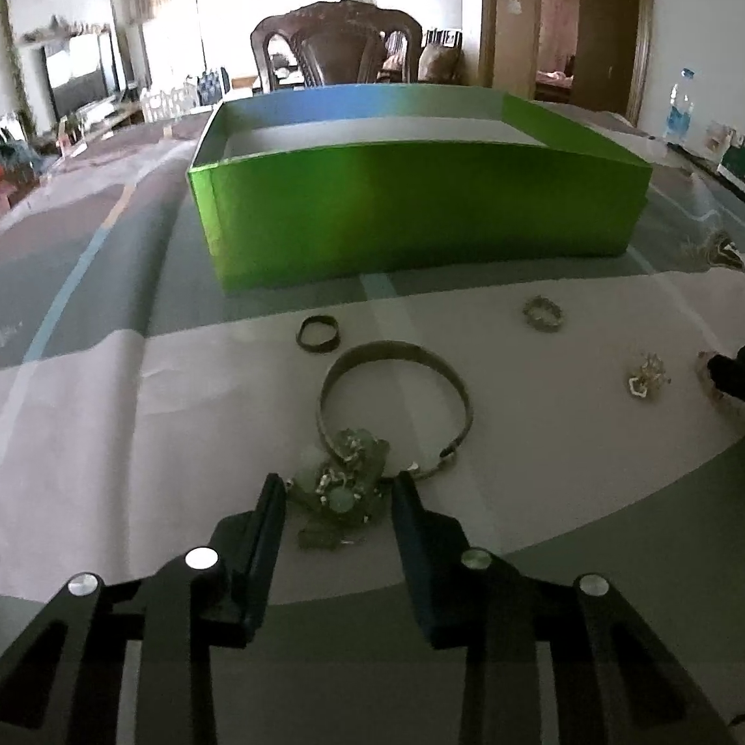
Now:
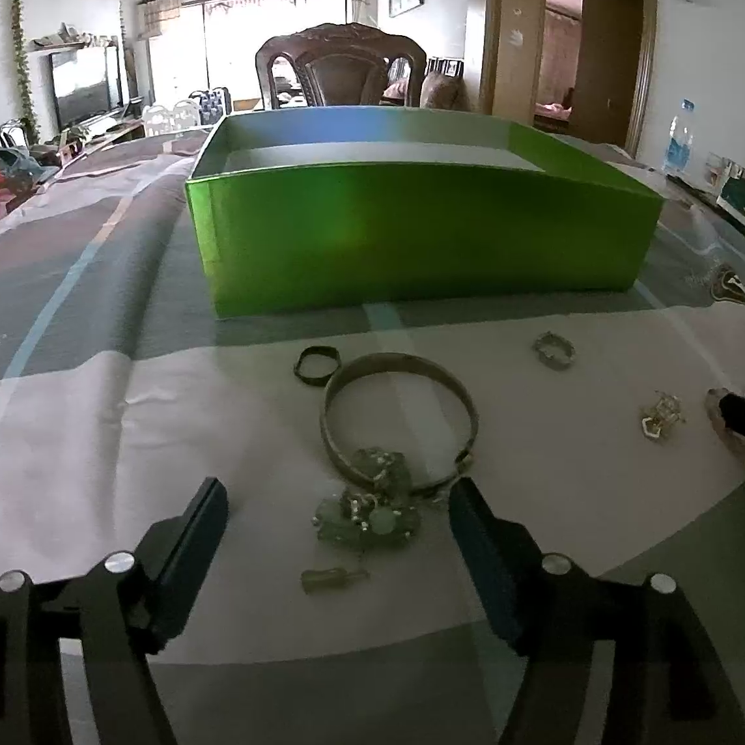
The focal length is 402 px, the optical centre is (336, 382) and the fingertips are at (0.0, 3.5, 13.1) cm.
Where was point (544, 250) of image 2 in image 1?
[533, 218]
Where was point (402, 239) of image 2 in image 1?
[395, 214]
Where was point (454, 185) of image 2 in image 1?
[449, 161]
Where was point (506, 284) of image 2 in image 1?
[498, 252]
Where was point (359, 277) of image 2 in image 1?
[356, 250]
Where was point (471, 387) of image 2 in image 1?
[464, 370]
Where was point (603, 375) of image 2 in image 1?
[591, 337]
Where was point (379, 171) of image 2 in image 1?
[377, 151]
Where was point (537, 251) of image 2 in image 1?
[526, 220]
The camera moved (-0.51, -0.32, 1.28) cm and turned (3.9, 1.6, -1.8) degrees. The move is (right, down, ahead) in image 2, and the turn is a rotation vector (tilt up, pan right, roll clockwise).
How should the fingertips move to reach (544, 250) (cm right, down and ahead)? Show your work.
In image 1: (533, 218)
Lens distortion: too large to triangulate
Depth by eye ≈ 19.2 cm
Right of the camera ≈ 11.5 cm
Down from the camera ≈ -7.3 cm
From the fingertips = (right, down, depth) - fingertips = (11.5, -7.3, 19.2) - (0.0, 3.5, 13.1) = (11.5, -10.8, 6.1) cm
Between the fingers? no
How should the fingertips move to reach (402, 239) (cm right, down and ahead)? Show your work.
In image 1: (395, 214)
Lens distortion: small
Without the rotation = (395, 214) rotated by (-3.9, -1.6, 1.8) degrees = (387, 248)
Disparity in x = 387 - 402 = -15 px
Pixels from centre = 387 - 336 = 51 px
Depth = (focal length × move right - pixels from centre × move ahead) / disparity = (402 × (-0.51) - 51 × 1.28) / (-15) = (-205.02 - 65.28) / (-15) = -270.3 / (-15) = 18.0 cm
Right of the camera ≈ 3.1 cm
Down from the camera ≈ -6.7 cm
From the fingertips = (right, down, depth) - fingertips = (3.1, -6.7, 18.0) - (0.0, 3.5, 13.1) = (3.1, -10.2, 4.9) cm
Between the fingers? no
